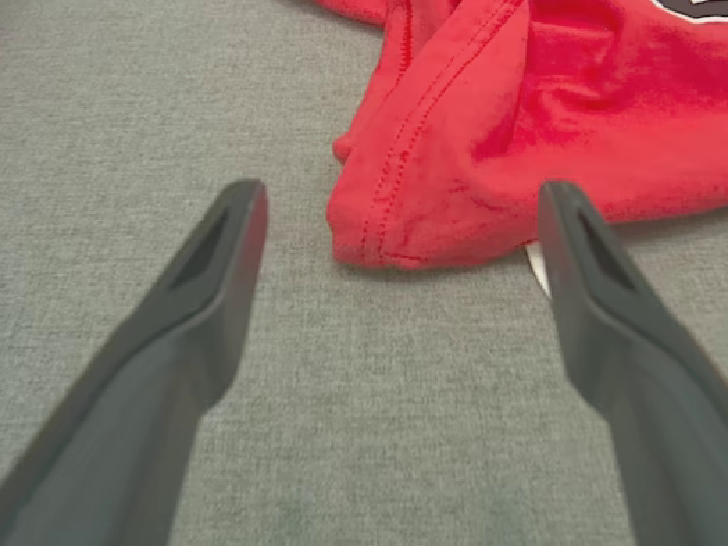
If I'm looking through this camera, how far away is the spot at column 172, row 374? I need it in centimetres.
Somewhere near 7.9 centimetres.
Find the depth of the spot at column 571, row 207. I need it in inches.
Depth: 3.9 inches.
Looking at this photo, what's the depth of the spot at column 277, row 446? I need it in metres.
Somewhere near 0.170 metres.
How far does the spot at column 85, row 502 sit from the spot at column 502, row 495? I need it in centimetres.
It comes to 11.3 centimetres.
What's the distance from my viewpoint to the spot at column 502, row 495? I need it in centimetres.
Somewhere near 16.1 centimetres.
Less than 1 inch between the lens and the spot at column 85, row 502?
no
